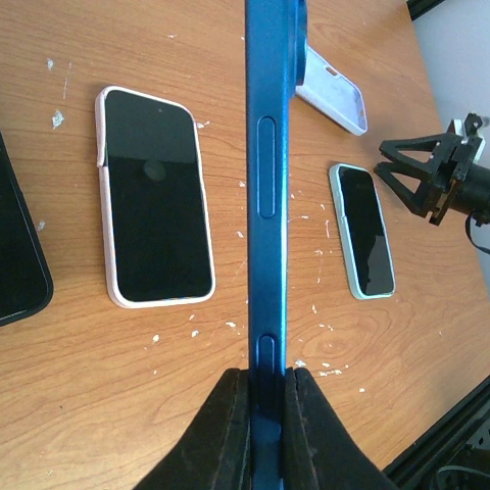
Input: how long the black phone at (155, 216) in real life
No need to be exact.
Output: 6 inches
Input: Quick one: depth of the black phone at (155, 216)? No need to be exact.
Output: 11 inches
Input: I need to know which of the phone case at (101, 123) and the blue phone at (276, 22) is farther from the camera.
Output: the phone case
Input: Compute the norm of the vector from the black phone at (155, 216) to the blue phone at (276, 22). No need to be exact.
Output: 8 inches
